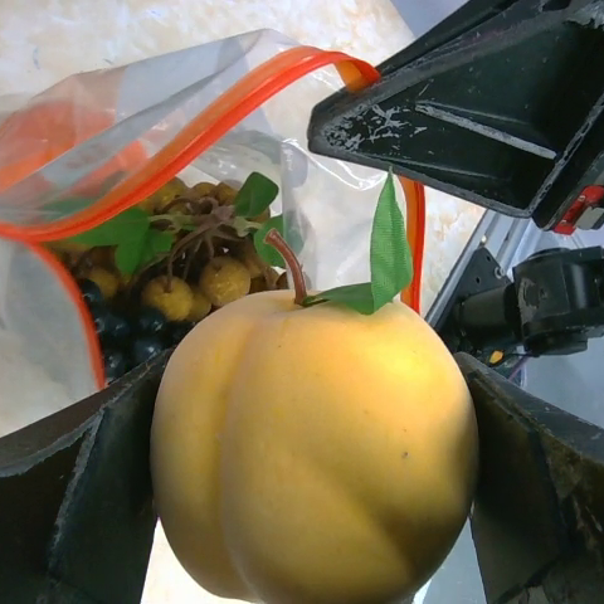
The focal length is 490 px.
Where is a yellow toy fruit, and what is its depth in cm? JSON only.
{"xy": [315, 427], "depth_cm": 8.9}
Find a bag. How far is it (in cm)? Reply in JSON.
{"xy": [49, 181], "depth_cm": 24.3}
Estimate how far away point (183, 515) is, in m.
0.095
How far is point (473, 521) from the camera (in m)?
0.122
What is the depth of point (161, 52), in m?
0.378
